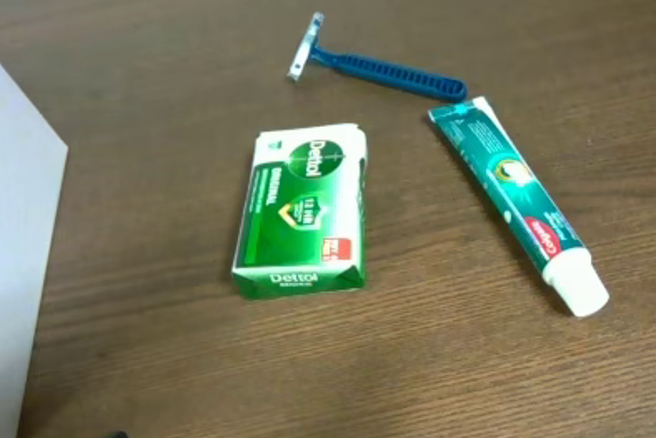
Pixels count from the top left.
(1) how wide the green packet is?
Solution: 2.2 inches
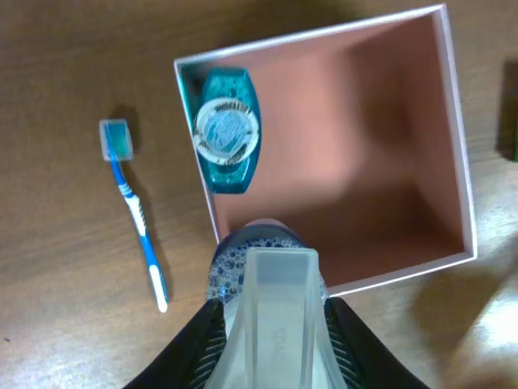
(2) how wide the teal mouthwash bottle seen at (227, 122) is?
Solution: 1.2 inches
